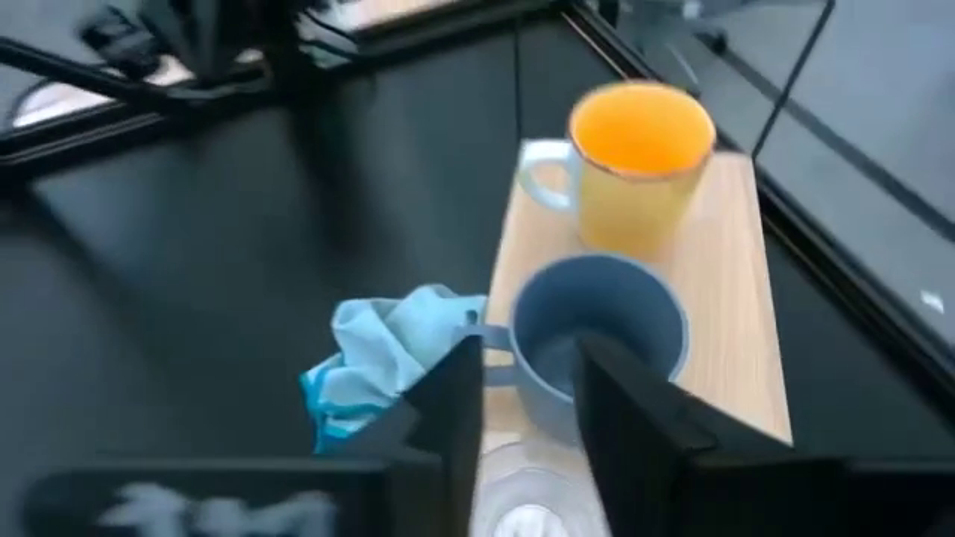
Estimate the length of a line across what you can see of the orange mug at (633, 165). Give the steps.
True size ≈ 9.4 cm
Edge pixels: (571, 112), (684, 210)
Size in the image = √((684 - 571)² + (210 - 112)²) = 150 px
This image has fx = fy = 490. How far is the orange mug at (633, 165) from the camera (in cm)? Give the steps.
Distance = focal length · true size / size in the image = 490 · 9.4 / 150 = 30.7 cm
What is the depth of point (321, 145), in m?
0.514
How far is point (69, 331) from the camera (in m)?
0.417
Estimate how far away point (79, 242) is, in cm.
46.6
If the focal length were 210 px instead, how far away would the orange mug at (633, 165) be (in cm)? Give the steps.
Distance = focal length · true size / size in the image = 210 · 9.4 / 150 = 13.2 cm
